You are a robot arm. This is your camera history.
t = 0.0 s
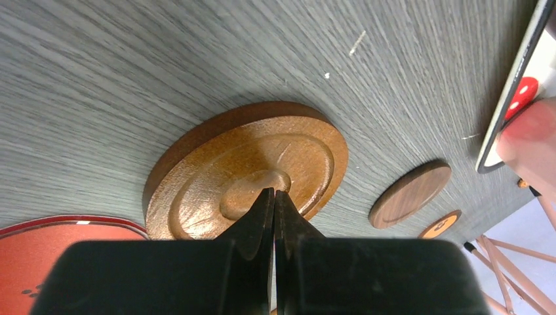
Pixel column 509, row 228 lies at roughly 76.3 cm from the camera.
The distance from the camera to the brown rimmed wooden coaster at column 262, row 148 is 12.4 cm.
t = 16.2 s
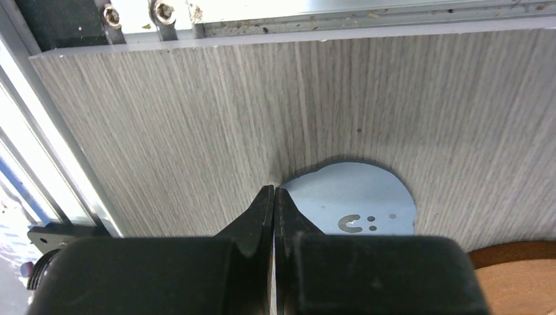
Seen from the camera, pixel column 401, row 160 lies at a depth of 13.4 cm.
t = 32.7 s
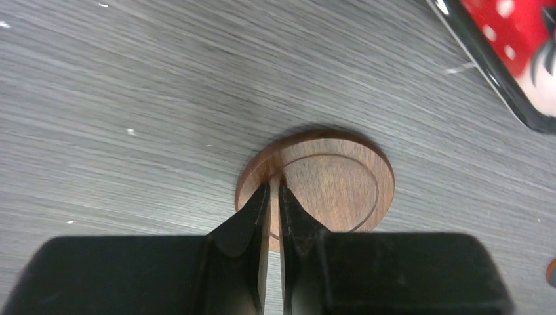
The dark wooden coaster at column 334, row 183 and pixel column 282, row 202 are 4.2 cm apart.
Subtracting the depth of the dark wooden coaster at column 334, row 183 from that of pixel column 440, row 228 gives 4.1 cm.
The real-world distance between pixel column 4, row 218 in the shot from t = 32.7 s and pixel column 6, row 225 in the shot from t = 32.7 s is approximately 0.6 cm.
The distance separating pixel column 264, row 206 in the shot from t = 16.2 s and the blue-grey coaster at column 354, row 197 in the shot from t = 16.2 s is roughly 5.8 cm.
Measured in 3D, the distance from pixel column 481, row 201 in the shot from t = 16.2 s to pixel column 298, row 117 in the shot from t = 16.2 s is 9.9 cm.
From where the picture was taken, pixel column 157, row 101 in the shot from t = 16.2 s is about 14.1 cm away.
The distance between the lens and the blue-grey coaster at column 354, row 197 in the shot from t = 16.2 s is 14.7 cm.
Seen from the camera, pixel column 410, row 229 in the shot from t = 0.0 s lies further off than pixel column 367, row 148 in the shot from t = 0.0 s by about 19.7 cm.
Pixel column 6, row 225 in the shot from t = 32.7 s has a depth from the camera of 15.4 cm.
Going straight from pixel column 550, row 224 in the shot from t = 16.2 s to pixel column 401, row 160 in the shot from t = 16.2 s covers 8.2 cm.
